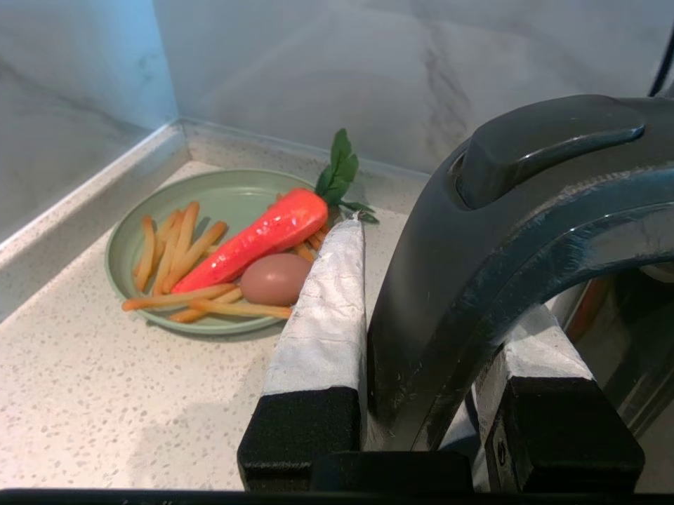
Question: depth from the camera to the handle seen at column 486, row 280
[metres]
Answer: 0.079 m

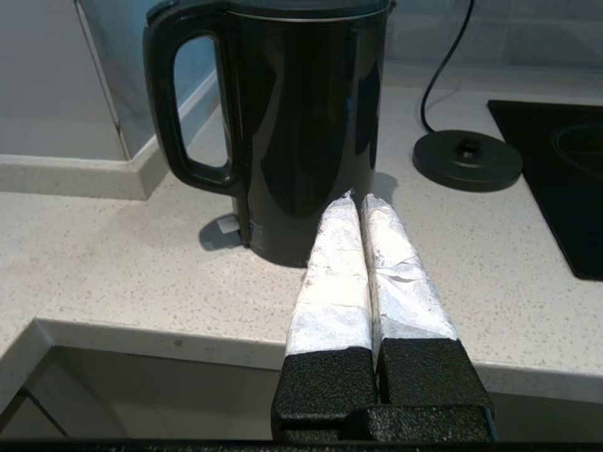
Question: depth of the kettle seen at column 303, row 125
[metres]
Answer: 0.283 m

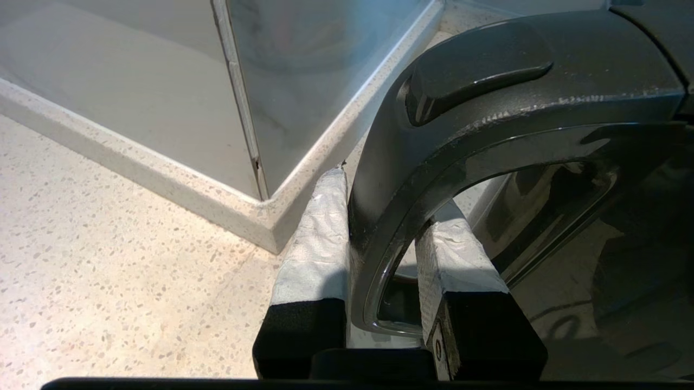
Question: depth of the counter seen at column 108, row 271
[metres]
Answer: 0.269 m

